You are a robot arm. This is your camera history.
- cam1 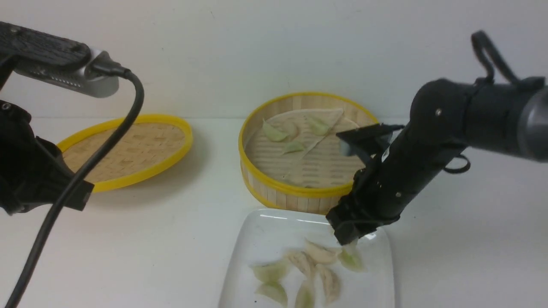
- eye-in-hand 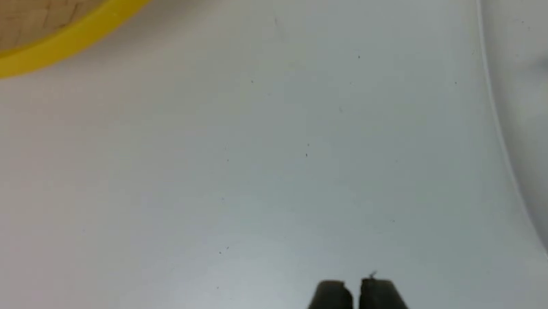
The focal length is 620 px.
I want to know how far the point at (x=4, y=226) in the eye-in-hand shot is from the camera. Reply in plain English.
It's 16.2 inches away.
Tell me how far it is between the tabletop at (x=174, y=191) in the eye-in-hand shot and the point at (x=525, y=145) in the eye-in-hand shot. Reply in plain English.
Just about 8.6 inches.
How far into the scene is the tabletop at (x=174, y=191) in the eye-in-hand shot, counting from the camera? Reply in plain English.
It's roughly 15.7 inches from the lens.
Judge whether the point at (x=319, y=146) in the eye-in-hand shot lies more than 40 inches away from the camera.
No.
